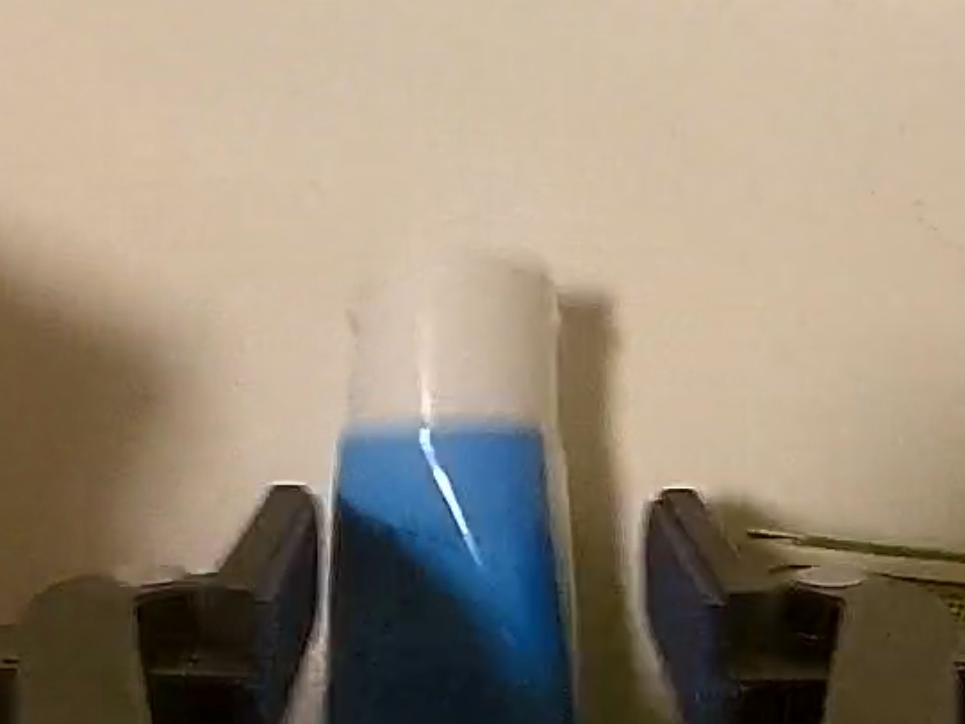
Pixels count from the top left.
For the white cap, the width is 23 millimeters.
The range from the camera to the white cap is 146 millimeters.
